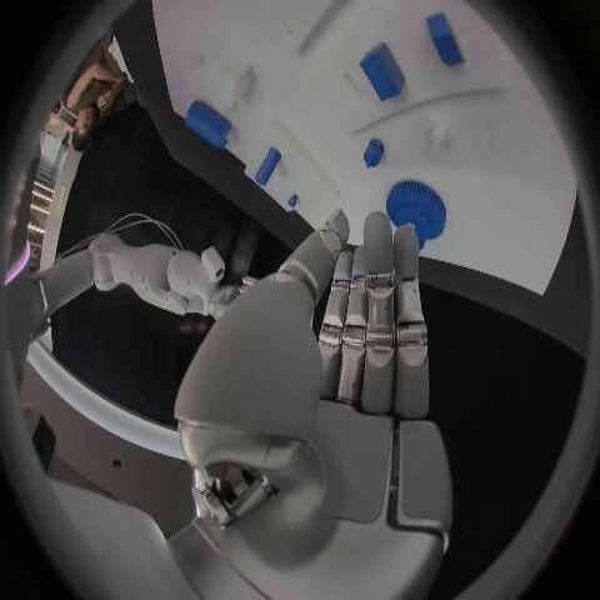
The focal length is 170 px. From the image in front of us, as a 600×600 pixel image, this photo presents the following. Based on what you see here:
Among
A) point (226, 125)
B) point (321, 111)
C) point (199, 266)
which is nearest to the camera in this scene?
point (321, 111)

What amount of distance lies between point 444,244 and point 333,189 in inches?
5.90

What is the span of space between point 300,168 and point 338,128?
89mm

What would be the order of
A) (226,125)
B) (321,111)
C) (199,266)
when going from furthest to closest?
(199,266) → (226,125) → (321,111)

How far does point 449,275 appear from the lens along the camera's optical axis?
20.1 centimetres

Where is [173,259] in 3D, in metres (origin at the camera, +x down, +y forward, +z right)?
(-0.072, 0.304, -0.278)

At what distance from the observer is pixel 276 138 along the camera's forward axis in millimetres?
168

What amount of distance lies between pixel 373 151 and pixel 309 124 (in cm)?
6.7

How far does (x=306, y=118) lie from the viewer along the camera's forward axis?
126 millimetres

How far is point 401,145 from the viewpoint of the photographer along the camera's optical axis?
0.10 meters

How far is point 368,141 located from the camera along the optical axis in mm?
118

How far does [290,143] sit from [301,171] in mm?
42

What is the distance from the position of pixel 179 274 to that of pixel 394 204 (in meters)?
0.38

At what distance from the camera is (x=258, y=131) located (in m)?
0.17

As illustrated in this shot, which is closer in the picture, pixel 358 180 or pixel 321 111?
pixel 321 111

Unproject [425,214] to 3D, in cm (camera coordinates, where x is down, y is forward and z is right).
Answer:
(-6.5, 12.8, 11.5)

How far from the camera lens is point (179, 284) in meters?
0.30

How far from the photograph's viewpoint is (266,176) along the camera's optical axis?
6.80 inches

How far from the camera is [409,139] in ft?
0.30

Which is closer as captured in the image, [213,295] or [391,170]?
[391,170]

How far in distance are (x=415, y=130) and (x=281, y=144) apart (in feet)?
0.49

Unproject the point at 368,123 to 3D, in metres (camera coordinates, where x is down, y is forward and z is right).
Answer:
(-0.109, 0.098, 0.050)

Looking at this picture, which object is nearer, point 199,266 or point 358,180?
point 358,180
